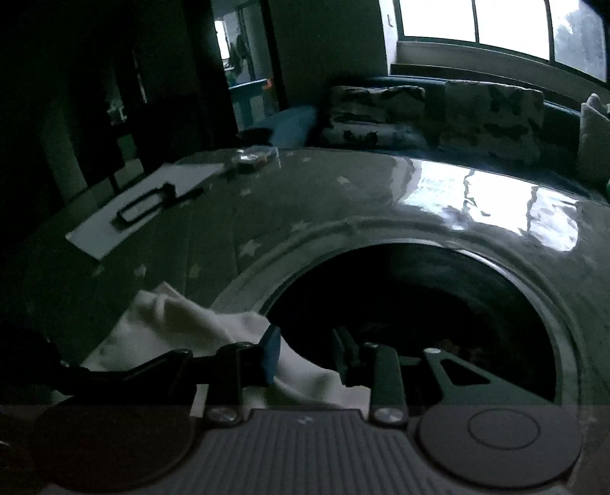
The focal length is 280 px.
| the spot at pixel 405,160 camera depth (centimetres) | 40.9 |
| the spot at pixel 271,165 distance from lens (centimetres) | 45.7 |
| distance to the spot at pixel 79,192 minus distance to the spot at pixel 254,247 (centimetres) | 264.1 |
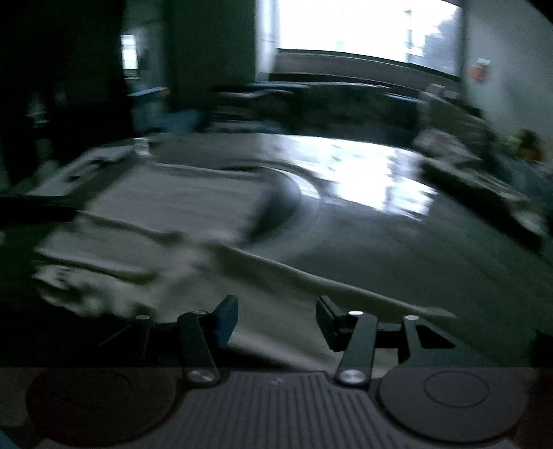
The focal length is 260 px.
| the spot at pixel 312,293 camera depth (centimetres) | 22.5 |
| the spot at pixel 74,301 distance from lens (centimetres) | 19.3 |
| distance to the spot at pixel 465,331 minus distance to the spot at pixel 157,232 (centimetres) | -10.6 |
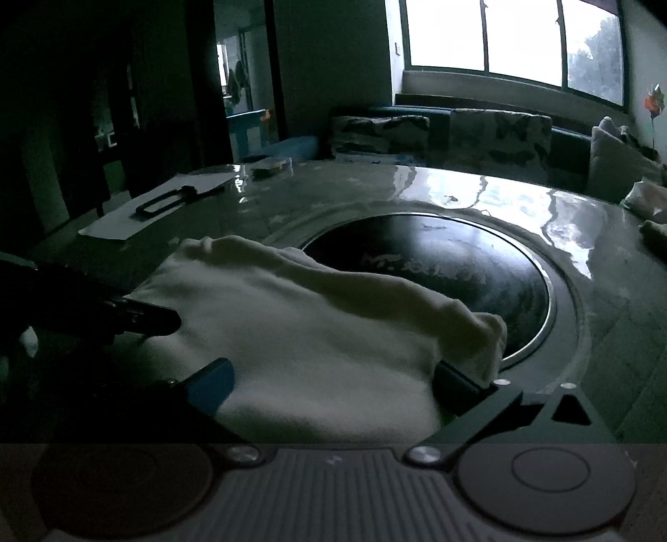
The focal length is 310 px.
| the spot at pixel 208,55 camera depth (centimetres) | 191.4 |
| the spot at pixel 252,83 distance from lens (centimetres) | 332.0 |
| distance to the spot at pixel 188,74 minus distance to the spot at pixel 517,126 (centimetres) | 62.3 |
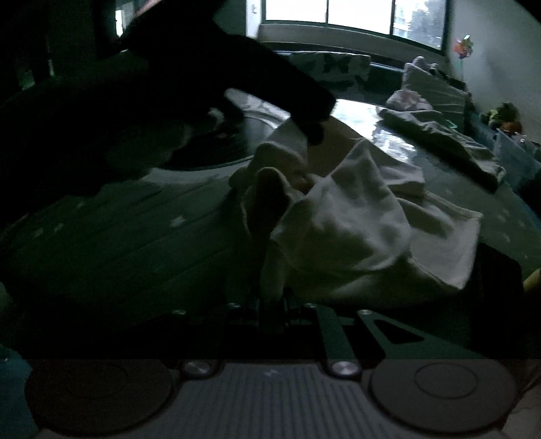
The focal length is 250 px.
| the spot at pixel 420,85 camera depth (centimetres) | 139.2 |
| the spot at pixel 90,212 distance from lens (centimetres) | 24.8 |
